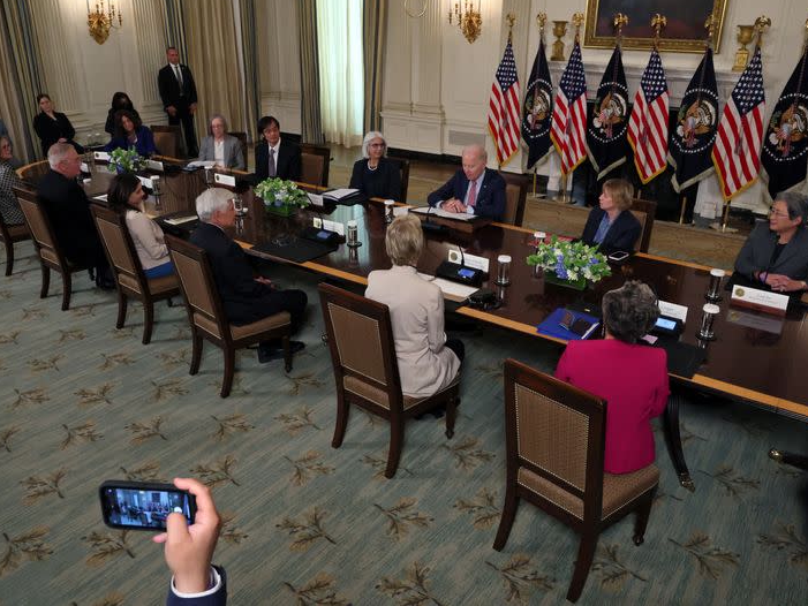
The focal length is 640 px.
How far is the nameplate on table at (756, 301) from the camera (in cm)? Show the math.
Edges: (730, 293), (788, 306)
Real size ≈ 29.2 cm
Size in the image = sqrt((788 - 730)^2 + (306 - 293)^2) = 59 px
Depth = focal length * real size / size in the image = 640 * 29.2 / 59 = 316.7 cm
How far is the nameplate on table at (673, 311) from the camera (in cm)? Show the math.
Edges: (658, 307), (687, 315)
Real size ≈ 13.7 cm
Size in the image = sqrt((687 - 658)^2 + (315 - 307)^2) = 30 px
Depth = focal length * real size / size in the image = 640 * 13.7 / 30 = 292.3 cm
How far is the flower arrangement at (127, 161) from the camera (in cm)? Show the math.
Edges: (109, 160), (145, 160)
Real size ≈ 32.3 cm
Size in the image = 145 - 109 = 36 px
Depth = focal length * real size / size in the image = 640 * 32.3 / 36 = 574.2 cm
